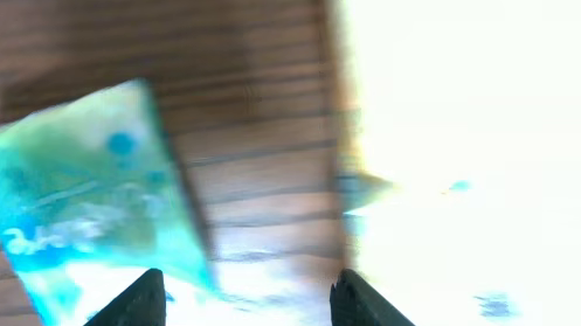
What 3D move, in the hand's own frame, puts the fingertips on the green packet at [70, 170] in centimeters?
Left: 4.6 cm, up: 2.5 cm and forward: 1.8 cm

